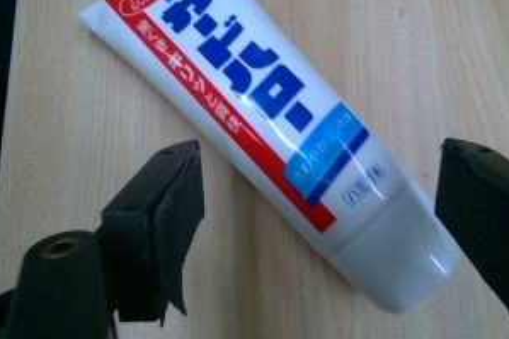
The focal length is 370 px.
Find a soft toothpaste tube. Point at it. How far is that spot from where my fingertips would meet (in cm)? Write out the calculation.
Where the fingertips would meet: at (318, 157), depth ≈ 11.2 cm
Soft toothpaste tube: at (183, 21), depth ≈ 12.6 cm
Forward = object depth − fingertip depth = 12.6 − 11.2 = 1.4 cm
Right of the fingertips ≈ -4.5 cm
Down from the fingertips ≈ -4.6 cm
Total distance = √(forward² + right² + down²) = √(1.4² + (-4.5)² + (-4.6)²) = 6.6 cm
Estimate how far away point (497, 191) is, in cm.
7.4
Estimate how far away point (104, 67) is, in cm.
14.5
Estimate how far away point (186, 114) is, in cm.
12.8
